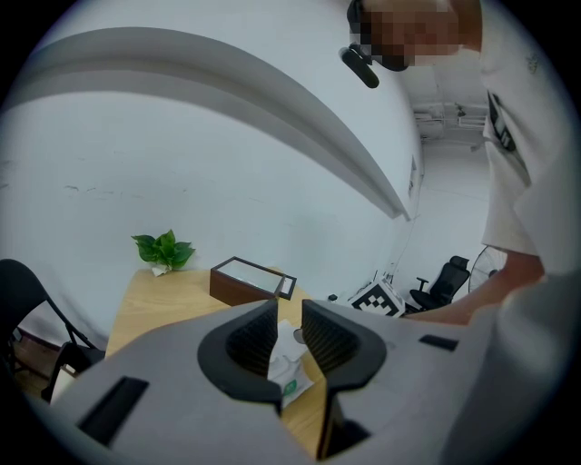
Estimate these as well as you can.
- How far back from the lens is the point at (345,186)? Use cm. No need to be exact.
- Roughly 88 cm.
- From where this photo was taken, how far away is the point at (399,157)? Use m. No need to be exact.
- Roughly 1.03 m.
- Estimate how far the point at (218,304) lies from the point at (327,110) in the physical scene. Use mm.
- Roughly 821 mm.
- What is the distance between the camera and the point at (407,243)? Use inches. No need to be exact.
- Roughly 78 in.
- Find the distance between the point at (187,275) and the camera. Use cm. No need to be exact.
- Roughly 43 cm.
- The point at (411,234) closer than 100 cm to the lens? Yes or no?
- No.
